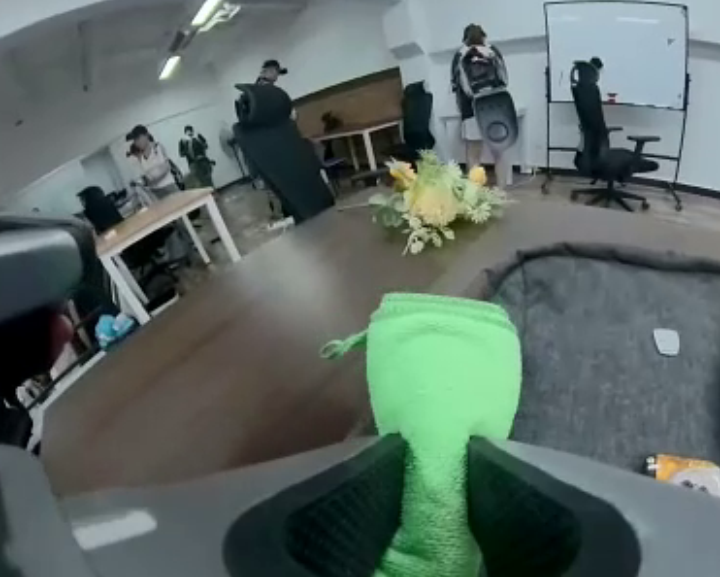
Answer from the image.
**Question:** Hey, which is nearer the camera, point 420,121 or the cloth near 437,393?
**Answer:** the cloth near 437,393

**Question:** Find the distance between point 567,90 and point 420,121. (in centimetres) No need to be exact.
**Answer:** 161 cm

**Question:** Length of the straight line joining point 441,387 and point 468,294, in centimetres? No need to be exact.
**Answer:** 12 cm

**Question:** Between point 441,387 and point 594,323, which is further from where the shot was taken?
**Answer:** point 594,323

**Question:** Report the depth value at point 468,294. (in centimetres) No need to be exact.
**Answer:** 20 cm

